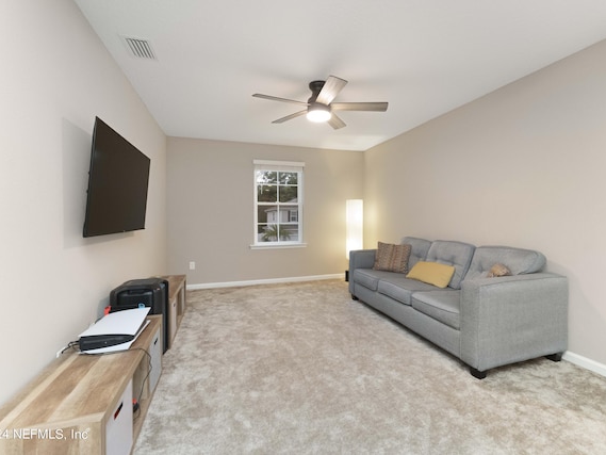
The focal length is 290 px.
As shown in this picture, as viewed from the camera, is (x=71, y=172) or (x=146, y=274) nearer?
(x=71, y=172)

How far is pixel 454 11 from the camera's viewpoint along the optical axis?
1.78 metres

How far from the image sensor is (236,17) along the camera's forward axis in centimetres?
189

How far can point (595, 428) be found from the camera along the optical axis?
60.8 inches

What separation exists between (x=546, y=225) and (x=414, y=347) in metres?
1.59

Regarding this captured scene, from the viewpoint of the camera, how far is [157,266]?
3.96m

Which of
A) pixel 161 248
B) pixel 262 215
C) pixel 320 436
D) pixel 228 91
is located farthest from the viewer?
pixel 262 215

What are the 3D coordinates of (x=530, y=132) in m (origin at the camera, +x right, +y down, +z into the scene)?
(2.11, -0.88, 2.58)

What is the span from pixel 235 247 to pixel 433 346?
3392 millimetres

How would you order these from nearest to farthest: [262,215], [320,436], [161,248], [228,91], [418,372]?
[320,436] < [418,372] < [228,91] < [161,248] < [262,215]

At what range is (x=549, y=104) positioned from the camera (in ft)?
8.00

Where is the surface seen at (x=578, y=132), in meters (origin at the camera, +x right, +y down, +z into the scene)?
(2.23, -0.76, 2.25)

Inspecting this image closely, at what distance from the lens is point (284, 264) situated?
5203mm

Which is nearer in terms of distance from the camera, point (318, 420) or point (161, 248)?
point (318, 420)

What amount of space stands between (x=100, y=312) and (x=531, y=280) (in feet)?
10.8

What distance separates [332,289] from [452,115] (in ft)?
9.80

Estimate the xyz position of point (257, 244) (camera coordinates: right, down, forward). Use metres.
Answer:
(-0.80, 0.30, 5.07)

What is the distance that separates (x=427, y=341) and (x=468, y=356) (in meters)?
0.62

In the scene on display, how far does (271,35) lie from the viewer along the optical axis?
6.77ft

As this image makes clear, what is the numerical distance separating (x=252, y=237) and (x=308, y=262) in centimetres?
113

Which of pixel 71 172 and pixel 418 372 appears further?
pixel 418 372

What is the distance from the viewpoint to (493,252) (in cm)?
276

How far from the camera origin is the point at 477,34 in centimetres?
201
